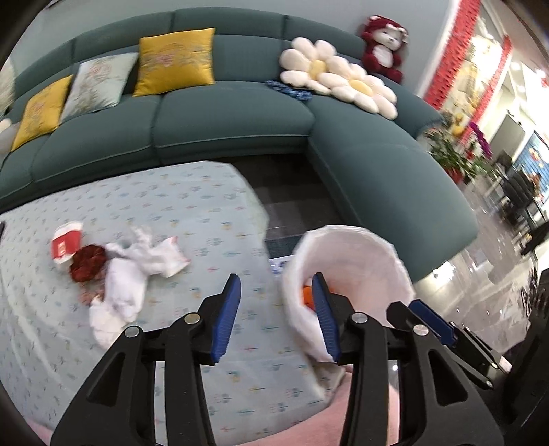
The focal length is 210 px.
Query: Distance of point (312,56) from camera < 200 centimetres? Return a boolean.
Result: True
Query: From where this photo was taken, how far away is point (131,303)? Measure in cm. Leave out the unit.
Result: 23
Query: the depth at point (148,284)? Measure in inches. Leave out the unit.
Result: 11
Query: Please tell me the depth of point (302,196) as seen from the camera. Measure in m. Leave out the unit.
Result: 1.09
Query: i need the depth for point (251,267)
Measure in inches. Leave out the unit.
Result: 13
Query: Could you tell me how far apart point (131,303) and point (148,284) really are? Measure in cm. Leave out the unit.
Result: 5
